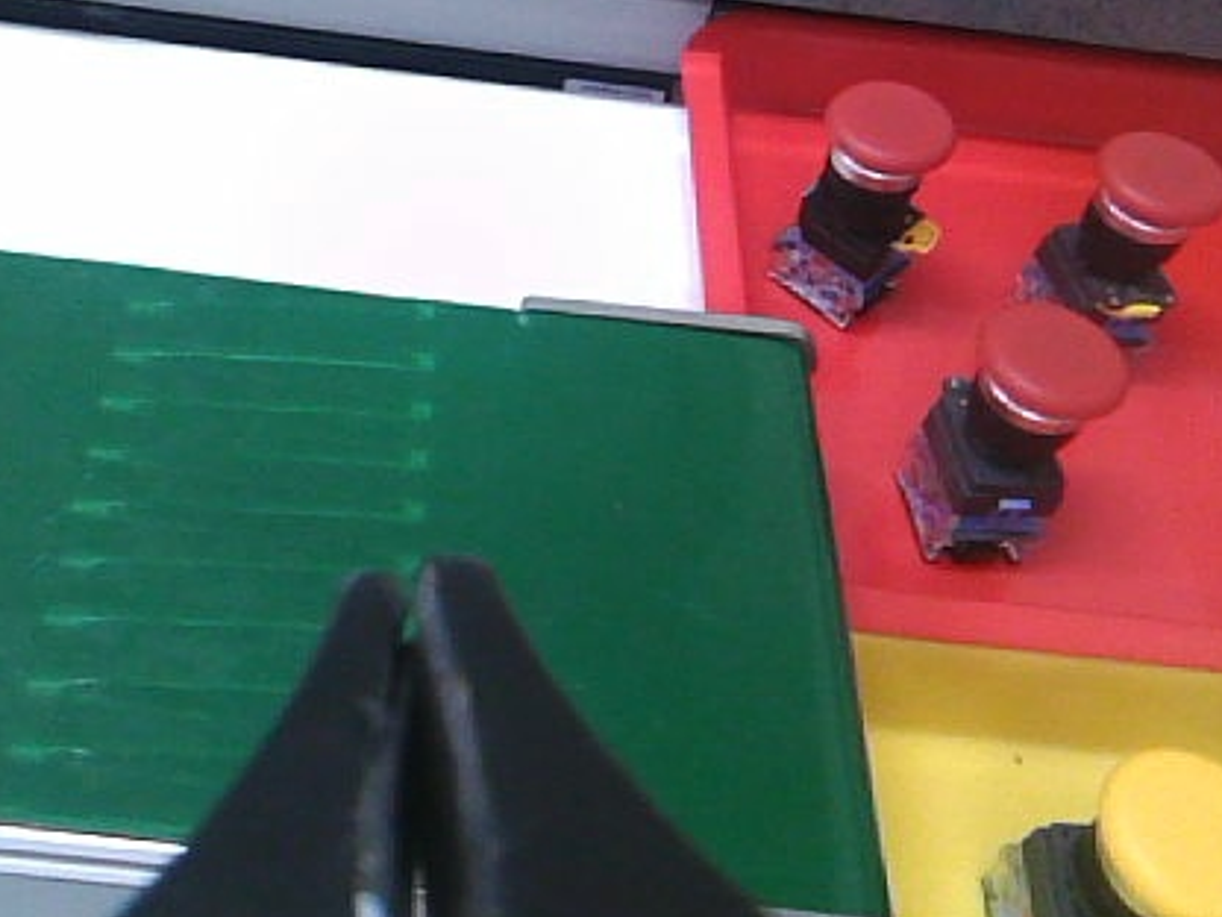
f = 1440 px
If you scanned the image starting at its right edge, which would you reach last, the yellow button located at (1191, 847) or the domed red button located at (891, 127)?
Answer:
The domed red button.
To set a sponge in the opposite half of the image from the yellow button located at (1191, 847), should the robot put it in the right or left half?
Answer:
Left.
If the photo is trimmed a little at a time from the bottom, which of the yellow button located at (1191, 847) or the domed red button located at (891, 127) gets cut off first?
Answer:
The yellow button.
